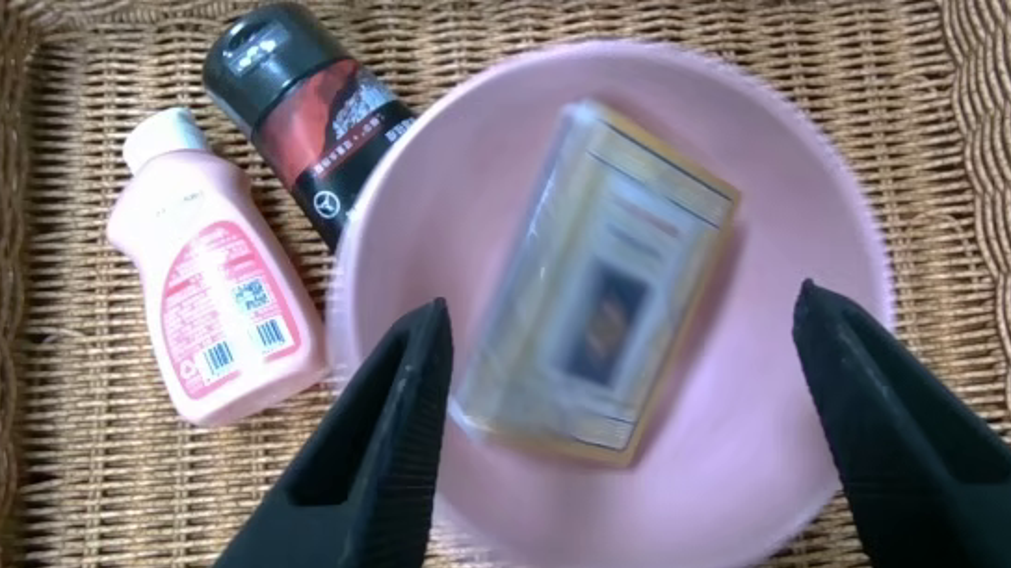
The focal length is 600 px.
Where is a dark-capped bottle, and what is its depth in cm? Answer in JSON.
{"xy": [309, 103], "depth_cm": 19.7}
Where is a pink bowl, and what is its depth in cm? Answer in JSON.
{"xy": [772, 446], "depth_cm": 17.7}
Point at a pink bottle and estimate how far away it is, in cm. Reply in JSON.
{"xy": [203, 270], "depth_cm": 20.2}
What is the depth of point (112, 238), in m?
0.21
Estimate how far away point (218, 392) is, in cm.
19.6
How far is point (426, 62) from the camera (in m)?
0.25
